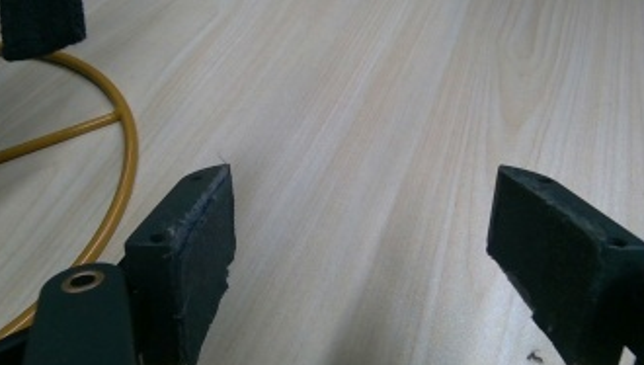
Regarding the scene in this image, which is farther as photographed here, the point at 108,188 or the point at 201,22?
the point at 201,22

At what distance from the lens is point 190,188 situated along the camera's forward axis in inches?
3.40

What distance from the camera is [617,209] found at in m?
0.167

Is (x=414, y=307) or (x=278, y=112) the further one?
(x=278, y=112)

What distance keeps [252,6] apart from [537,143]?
162mm

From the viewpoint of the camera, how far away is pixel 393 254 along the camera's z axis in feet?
0.504

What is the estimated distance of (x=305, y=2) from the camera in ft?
0.769

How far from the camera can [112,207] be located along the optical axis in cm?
15.8

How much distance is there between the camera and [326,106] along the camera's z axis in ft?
0.631

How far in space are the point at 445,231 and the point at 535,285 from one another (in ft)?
0.243

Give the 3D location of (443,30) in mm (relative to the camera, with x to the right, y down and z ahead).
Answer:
(66, -83, 226)

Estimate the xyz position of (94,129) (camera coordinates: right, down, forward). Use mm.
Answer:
(-97, -23, 180)

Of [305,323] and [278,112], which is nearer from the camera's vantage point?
[305,323]

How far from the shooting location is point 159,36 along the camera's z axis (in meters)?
0.215

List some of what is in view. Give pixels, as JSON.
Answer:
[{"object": "ring", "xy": [98, 155]}]

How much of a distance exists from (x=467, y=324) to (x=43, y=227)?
0.502 ft

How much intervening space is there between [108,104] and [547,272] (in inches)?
7.20

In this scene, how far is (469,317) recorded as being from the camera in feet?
0.467
